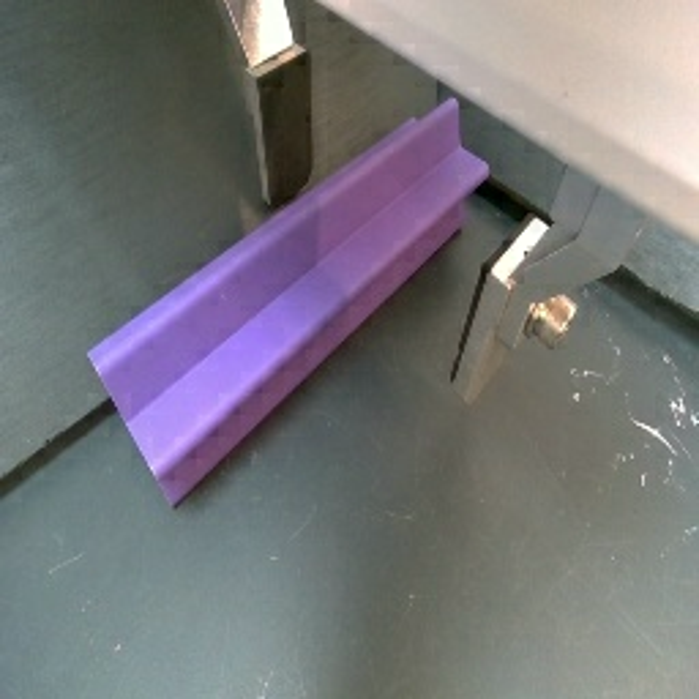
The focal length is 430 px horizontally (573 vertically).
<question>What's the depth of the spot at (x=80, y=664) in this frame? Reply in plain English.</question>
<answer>Looking through the camera, the spot at (x=80, y=664) is about 11.1 cm away.</answer>
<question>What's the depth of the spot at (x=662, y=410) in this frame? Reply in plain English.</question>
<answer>Looking through the camera, the spot at (x=662, y=410) is about 14.8 cm away.</answer>
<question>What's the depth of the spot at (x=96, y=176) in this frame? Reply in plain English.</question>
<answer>Looking through the camera, the spot at (x=96, y=176) is about 14.0 cm away.</answer>
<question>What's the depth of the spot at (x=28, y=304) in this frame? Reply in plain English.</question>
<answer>Looking through the camera, the spot at (x=28, y=304) is about 13.2 cm away.</answer>
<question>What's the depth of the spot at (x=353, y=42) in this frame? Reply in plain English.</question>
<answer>Looking through the camera, the spot at (x=353, y=42) is about 18.5 cm away.</answer>
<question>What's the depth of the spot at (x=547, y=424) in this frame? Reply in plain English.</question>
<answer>Looking through the camera, the spot at (x=547, y=424) is about 14.6 cm away.</answer>
